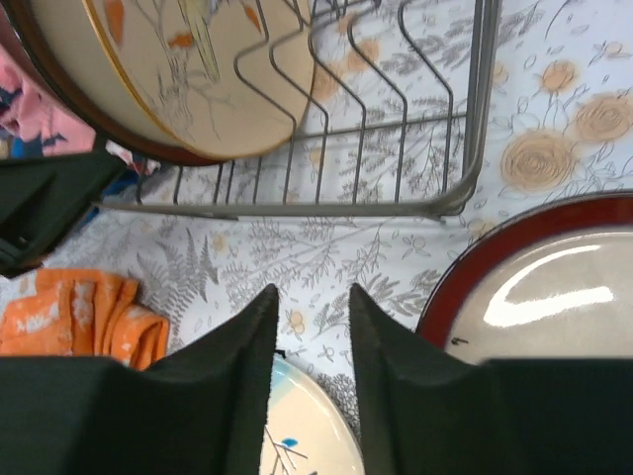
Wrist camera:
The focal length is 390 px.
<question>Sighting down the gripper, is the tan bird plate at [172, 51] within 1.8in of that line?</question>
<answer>No</answer>
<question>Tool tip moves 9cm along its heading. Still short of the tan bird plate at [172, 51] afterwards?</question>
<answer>Yes</answer>
